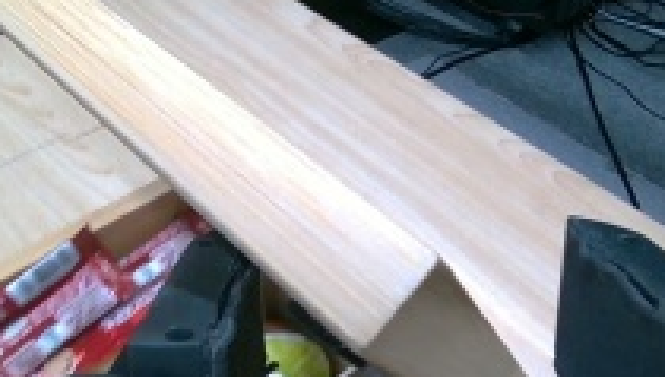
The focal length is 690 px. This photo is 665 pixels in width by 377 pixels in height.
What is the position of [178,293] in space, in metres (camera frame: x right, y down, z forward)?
(-0.018, 0.012, 0.081)

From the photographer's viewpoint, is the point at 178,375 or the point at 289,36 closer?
the point at 178,375

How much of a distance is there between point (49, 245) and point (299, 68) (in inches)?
11.40

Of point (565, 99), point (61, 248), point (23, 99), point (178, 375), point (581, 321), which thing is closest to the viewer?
point (178, 375)

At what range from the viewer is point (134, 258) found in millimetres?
346

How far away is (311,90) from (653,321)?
48.0 centimetres

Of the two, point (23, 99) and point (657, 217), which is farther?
point (657, 217)

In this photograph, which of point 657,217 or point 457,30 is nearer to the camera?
point 657,217

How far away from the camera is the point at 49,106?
518 mm

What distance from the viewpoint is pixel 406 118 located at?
0.520 meters

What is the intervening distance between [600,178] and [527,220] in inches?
42.59

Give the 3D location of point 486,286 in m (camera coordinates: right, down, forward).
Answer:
(0.092, 0.059, 0.407)

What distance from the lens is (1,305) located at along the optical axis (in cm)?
30.5

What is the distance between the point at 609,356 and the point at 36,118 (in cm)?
49.4

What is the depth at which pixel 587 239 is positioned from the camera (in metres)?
0.092

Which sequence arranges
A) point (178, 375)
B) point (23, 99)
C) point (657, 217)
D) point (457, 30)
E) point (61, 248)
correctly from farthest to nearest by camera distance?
point (457, 30) > point (657, 217) > point (23, 99) > point (61, 248) > point (178, 375)

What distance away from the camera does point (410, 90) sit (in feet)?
1.793

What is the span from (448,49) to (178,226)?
150.2cm

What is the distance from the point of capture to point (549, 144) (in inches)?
59.73

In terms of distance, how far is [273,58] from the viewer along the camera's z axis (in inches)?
22.48

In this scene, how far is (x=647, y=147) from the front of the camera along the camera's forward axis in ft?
4.974

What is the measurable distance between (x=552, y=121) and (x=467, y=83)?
0.741 ft

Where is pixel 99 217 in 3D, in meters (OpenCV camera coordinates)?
(-0.113, 0.014, 0.338)
